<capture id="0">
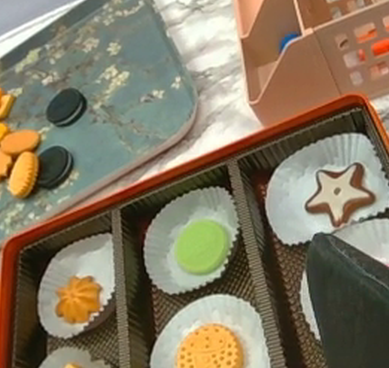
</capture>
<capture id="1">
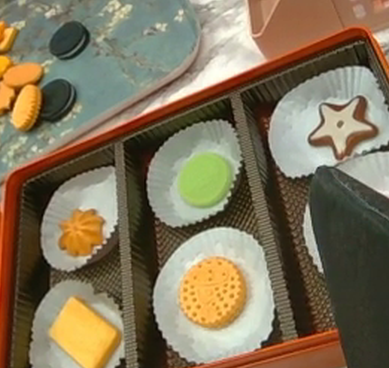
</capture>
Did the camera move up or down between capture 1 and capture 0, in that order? up
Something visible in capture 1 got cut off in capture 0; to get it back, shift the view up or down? down
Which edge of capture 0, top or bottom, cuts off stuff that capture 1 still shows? bottom
